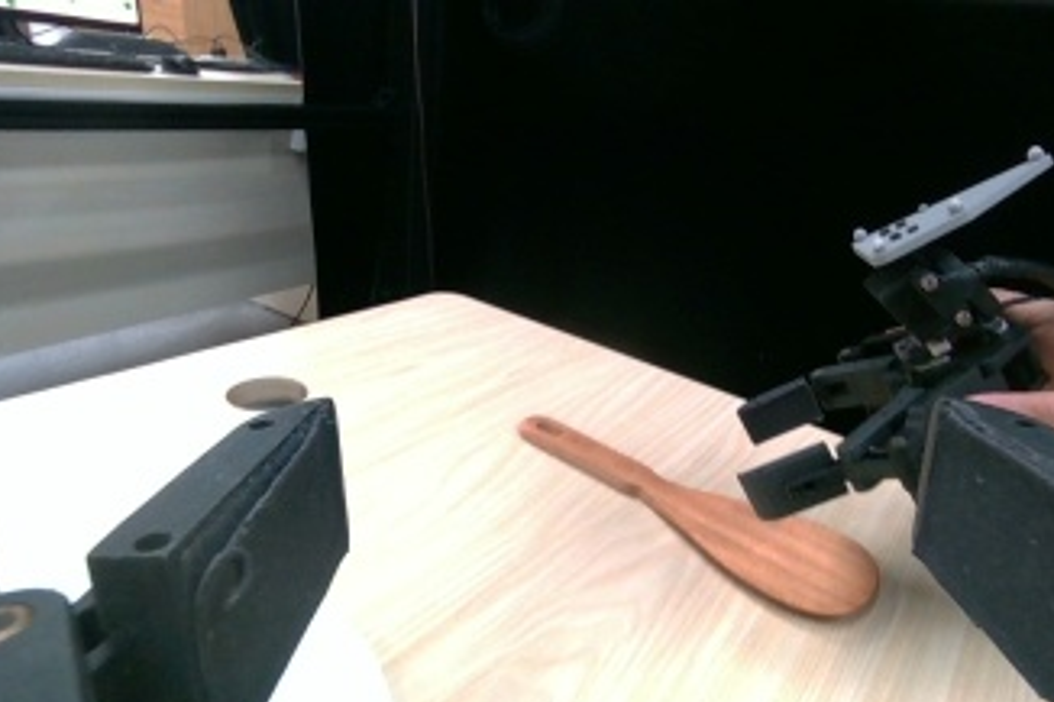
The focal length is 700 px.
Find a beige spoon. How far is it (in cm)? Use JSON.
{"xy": [793, 558], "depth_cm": 35.3}
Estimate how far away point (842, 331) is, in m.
1.147
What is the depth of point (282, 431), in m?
0.086
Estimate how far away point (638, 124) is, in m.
1.244
